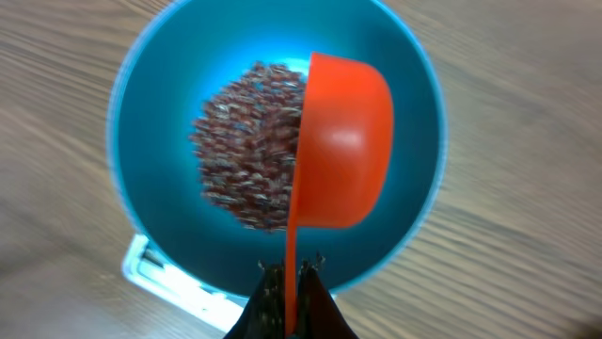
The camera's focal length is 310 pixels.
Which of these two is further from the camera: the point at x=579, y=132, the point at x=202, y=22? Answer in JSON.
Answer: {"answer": "point at x=579, y=132"}
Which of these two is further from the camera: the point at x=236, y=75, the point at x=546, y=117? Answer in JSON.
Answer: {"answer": "point at x=546, y=117"}
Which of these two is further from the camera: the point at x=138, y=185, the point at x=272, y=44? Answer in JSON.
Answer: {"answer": "point at x=272, y=44"}
